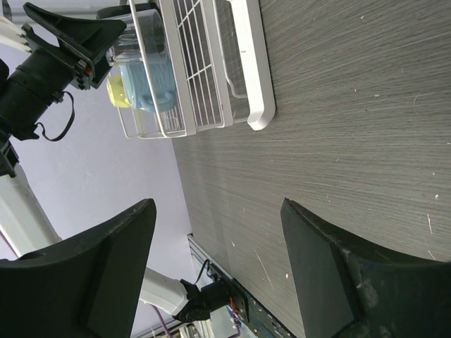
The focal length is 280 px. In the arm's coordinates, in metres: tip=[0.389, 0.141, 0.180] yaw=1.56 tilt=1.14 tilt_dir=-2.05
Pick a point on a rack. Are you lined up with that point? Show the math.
Rack: pixel (206, 88)
Going straight down, the gripper lands at: (406, 152)
Error right in the picture ≈ -0.382 m
Error up in the picture ≈ -0.003 m
Picture right, in the arm's axes = (cos(yaw), sin(yaw)) = (cos(1.56), sin(1.56)) = (0.011, 1.000)
Picture up, in the arm's axes = (-sin(yaw), cos(yaw)) = (-1.000, 0.011)
Move = error right · picture right + error up · picture up = -0.382 · (0.011, 1.000) + (-0.003) · (-1.000, 0.011) = (-0.001, -0.382) m
Target = tip + move = (0.389, 0.141) + (-0.001, -0.382) = (0.388, -0.241) m
Distance to move = √((-0.001)² + (-0.382)²) = 0.382 m
Lined up (within 0.02 m)? 0.382 ≥ 0.02, so no
